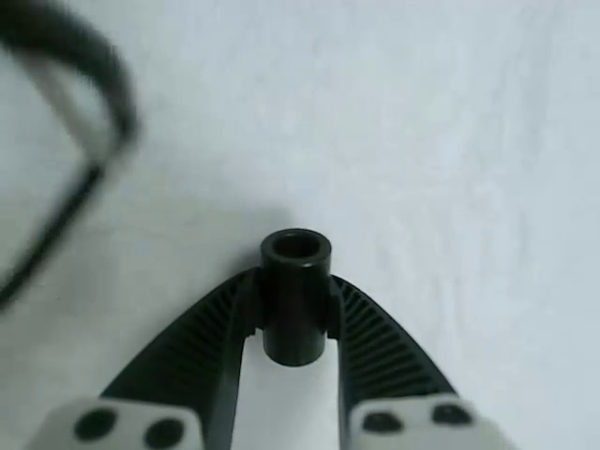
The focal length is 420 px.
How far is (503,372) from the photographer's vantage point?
13.1 centimetres

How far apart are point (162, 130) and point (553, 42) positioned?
11.5 cm

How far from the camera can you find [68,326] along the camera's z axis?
0.12 m

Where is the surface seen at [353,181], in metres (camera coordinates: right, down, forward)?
(0.013, -0.013, 0.124)

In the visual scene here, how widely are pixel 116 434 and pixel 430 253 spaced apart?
92 mm

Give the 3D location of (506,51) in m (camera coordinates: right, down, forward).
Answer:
(0.057, -0.050, 0.122)

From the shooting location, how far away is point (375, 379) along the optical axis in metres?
0.09

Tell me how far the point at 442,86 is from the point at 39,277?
0.13 m

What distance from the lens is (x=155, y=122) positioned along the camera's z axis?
0.12 m

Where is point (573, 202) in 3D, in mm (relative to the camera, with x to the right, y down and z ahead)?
(79, -7, 127)

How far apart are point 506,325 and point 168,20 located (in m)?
0.13

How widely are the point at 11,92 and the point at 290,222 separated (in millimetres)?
86

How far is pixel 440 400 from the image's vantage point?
80 millimetres

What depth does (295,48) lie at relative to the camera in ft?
0.39

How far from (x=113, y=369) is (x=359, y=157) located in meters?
0.10

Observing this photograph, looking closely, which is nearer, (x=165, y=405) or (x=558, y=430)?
(x=165, y=405)

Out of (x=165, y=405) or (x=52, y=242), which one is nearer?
(x=165, y=405)

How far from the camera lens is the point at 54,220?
121 millimetres

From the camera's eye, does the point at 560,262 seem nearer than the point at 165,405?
No

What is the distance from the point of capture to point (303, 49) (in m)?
0.12

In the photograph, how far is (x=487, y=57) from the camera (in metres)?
0.12
